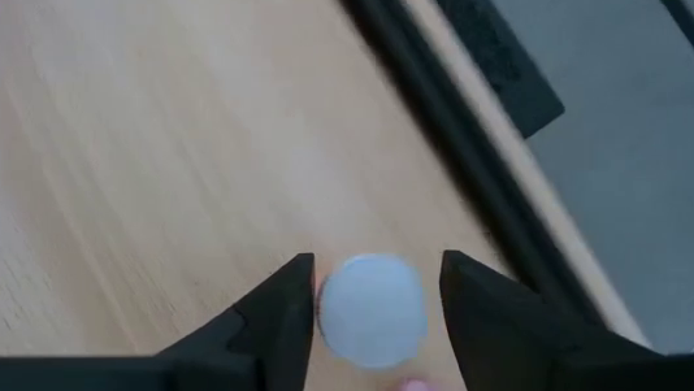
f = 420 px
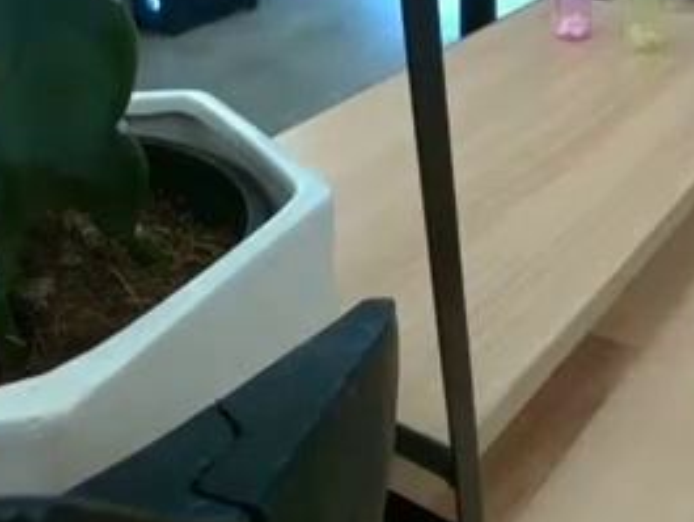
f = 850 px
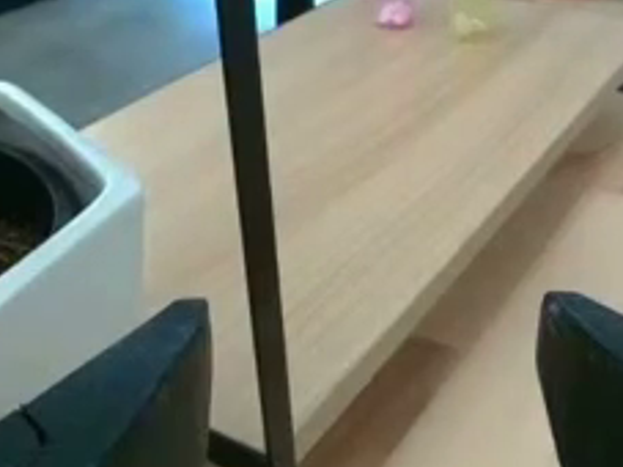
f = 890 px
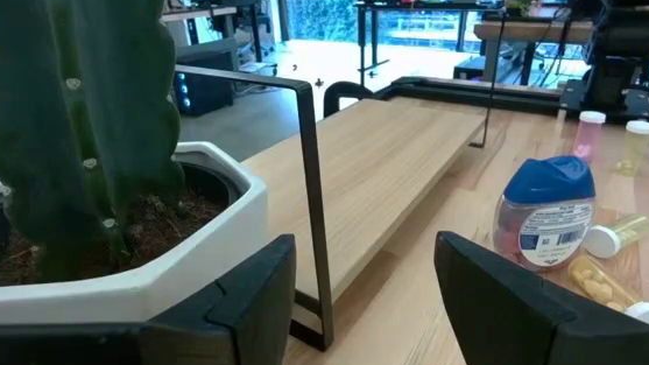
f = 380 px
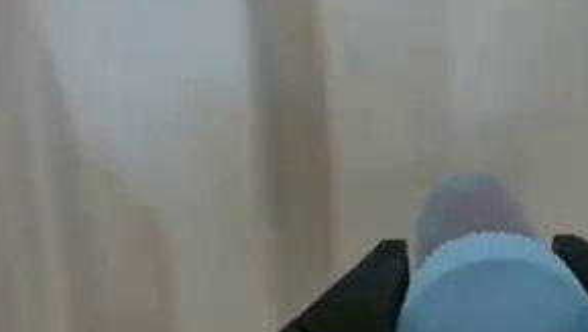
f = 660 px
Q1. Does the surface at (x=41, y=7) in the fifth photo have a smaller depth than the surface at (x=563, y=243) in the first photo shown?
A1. yes

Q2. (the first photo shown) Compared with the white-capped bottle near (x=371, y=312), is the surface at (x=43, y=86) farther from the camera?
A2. yes

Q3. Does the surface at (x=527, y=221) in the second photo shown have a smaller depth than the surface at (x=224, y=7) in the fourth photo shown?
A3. yes

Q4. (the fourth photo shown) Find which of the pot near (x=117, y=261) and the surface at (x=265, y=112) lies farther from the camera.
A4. surface at (x=265, y=112)

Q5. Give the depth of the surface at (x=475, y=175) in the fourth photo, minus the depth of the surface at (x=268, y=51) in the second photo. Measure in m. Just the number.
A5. -2.51

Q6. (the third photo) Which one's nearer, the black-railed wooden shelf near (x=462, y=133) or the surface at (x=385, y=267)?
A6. surface at (x=385, y=267)

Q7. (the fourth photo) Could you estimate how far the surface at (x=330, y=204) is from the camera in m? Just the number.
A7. 0.34

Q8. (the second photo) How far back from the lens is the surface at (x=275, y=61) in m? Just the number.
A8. 2.89

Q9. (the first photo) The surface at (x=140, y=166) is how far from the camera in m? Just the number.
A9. 0.15

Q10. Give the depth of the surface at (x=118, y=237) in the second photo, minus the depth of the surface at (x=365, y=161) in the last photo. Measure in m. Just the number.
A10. 0.04

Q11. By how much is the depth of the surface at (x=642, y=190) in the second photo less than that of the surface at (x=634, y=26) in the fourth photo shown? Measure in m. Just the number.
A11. 0.19

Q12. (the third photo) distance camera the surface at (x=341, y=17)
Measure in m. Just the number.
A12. 0.55

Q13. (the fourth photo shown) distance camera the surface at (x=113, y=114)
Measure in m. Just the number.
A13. 0.14

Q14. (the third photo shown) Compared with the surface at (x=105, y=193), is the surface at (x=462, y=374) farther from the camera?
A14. yes

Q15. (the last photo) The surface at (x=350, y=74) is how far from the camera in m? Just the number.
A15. 0.15

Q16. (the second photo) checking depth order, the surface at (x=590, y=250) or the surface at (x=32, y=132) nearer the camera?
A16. surface at (x=32, y=132)

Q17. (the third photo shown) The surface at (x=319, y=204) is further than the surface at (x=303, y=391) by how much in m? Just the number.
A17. 0.09

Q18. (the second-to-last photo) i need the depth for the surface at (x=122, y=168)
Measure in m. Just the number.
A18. 0.15

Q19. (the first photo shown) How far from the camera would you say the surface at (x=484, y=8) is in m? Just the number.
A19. 0.57

